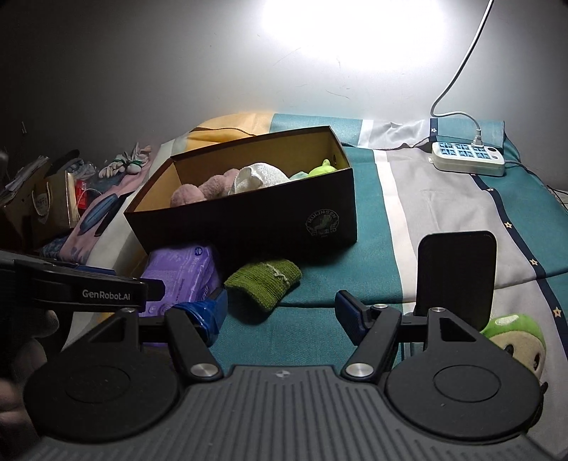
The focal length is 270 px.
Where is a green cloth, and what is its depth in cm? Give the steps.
Pixel: (267, 281)
Edges: (247, 263), (283, 296)
Apparent size = √((283 - 247)² + (296 - 263)²) = 49 px
True size ≈ 5.9 cm
Depth = focal length × true size / apparent size = 270 × 5.9 / 49 = 32.5 cm
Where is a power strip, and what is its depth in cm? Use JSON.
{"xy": [448, 156], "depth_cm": 44.9}
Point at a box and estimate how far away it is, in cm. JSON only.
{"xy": [300, 218], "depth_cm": 32.5}
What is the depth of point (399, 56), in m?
0.506
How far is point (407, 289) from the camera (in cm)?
27.0
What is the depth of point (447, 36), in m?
0.430
